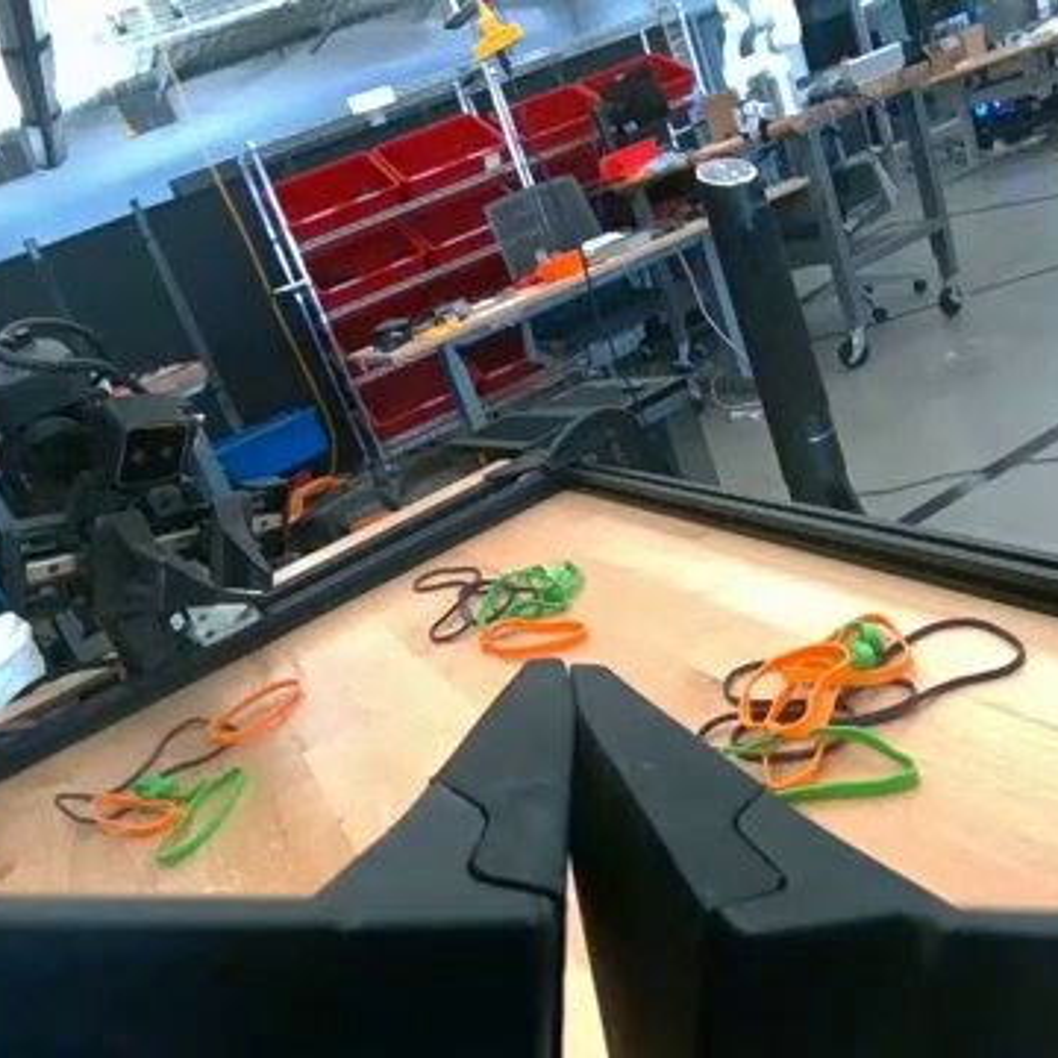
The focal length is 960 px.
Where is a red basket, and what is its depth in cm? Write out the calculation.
Position in the image: (339, 192)
Edges: (286, 213), (393, 172)
Size in the image = sqrt((393 - 286)^2 + (213 - 172)^2) = 115 px
Physical size: about 45.1 cm
Depth = focal length * physical size / size in the image = 960 * 45.1 / 115 = 376.5 cm
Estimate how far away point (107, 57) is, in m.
4.004
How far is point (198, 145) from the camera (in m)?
4.244
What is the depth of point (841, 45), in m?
4.237
